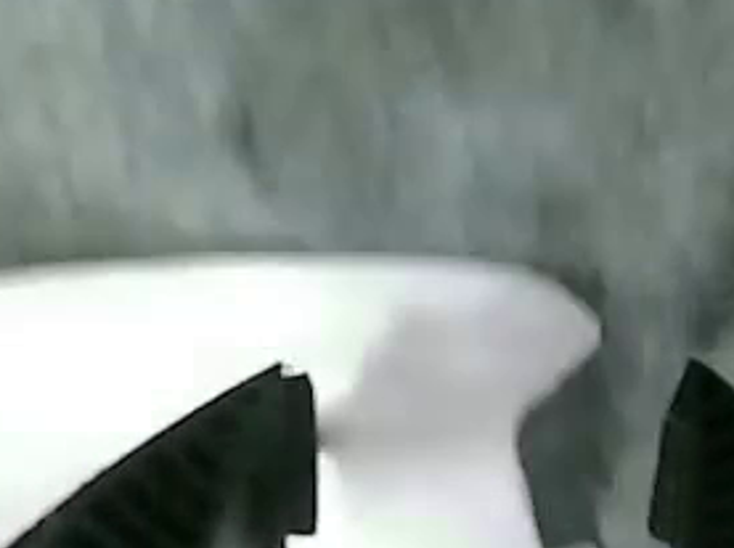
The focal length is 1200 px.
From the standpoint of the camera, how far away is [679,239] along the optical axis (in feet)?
0.41

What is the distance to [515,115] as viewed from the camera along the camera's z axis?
0.12m

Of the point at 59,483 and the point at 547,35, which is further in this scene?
the point at 59,483

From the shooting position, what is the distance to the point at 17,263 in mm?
144

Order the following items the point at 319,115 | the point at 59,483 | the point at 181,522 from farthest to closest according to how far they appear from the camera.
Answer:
the point at 59,483, the point at 319,115, the point at 181,522

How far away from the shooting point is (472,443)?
13.9 centimetres

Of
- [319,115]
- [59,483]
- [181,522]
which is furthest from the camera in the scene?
[59,483]

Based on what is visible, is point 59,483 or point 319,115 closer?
point 319,115

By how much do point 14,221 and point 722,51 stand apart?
0.08 metres

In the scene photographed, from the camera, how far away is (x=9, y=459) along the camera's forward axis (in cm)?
15.2

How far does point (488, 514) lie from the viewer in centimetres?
14.1

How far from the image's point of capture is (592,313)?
0.428 feet

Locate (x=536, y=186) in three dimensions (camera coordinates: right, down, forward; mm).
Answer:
(18, -9, 125)

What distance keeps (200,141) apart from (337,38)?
2.0cm

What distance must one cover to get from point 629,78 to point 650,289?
0.02m

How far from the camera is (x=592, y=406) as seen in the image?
0.14 meters

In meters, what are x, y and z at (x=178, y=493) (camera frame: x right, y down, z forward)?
(-0.017, 0.020, 0.110)

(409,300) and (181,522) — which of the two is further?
(409,300)

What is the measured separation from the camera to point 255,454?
0.12m

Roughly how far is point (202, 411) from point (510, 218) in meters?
0.04

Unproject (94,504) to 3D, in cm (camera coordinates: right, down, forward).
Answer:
(-2.4, 2.0, 10.7)

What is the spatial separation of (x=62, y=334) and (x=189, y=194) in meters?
0.03
